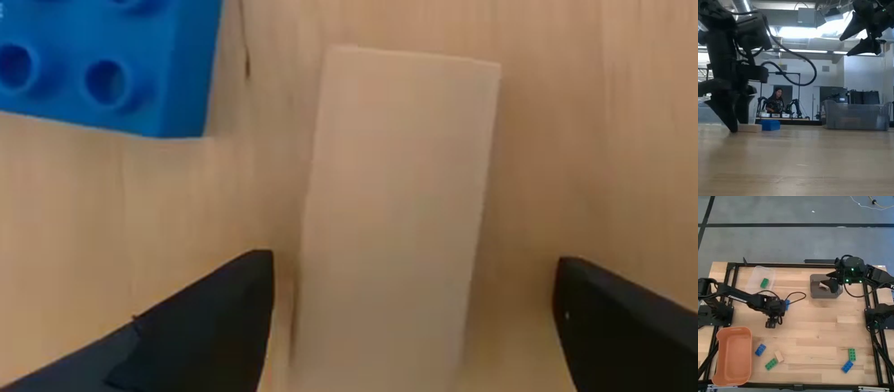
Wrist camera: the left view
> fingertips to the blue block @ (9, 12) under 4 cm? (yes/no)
No.
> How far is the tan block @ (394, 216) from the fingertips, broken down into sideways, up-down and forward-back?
Left 0.5 cm, up 1.6 cm and back 0.8 cm.
